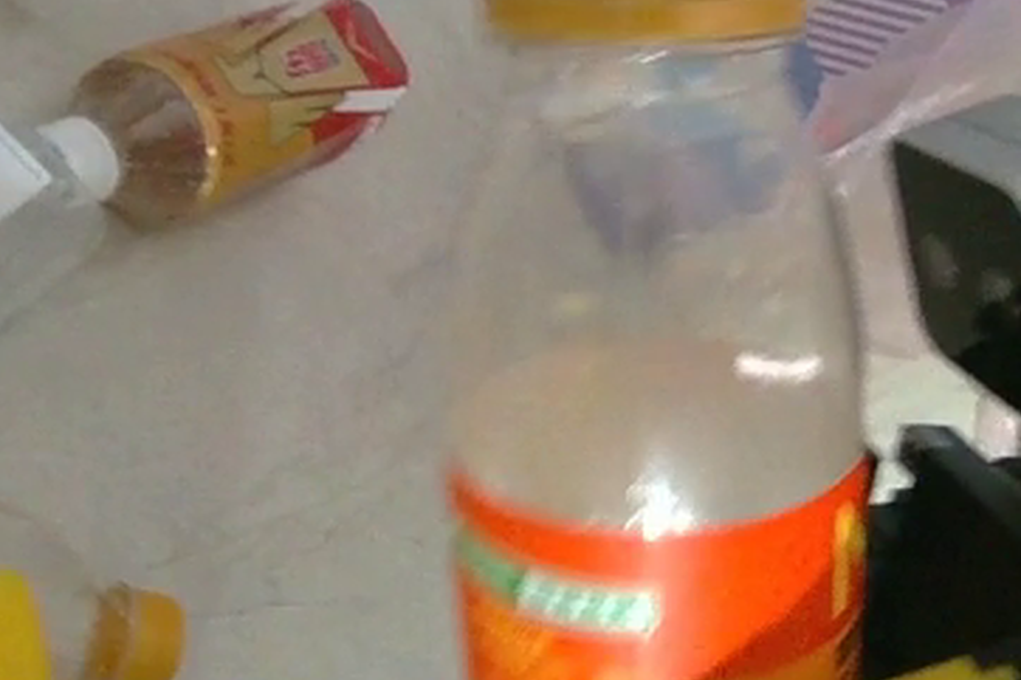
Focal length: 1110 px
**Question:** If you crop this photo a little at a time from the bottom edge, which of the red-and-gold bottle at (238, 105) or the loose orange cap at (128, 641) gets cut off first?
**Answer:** the loose orange cap

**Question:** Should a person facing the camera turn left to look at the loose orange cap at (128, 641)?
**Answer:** no

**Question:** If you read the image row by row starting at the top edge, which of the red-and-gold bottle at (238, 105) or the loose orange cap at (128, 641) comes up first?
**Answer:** the red-and-gold bottle

